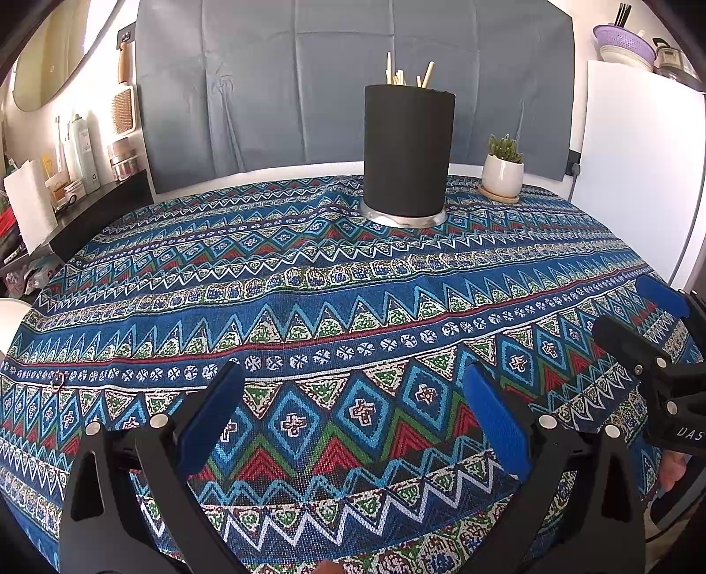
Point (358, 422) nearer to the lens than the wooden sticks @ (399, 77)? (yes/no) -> yes
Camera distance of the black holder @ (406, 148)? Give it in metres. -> Somewhere near 0.261 metres.
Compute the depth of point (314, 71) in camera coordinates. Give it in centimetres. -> It's about 42.2 centimetres away.
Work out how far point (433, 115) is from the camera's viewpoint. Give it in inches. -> It's roughly 9.3 inches from the lens.
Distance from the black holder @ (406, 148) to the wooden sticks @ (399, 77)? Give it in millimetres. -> About 130 millimetres, straight-line.
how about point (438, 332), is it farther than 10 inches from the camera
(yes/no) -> no
